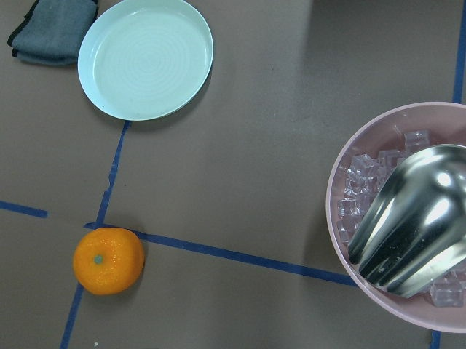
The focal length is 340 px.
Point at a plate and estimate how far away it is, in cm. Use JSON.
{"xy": [146, 52], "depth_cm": 46.7}
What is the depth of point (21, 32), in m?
0.48
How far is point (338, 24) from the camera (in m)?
0.44
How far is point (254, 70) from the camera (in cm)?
44.4
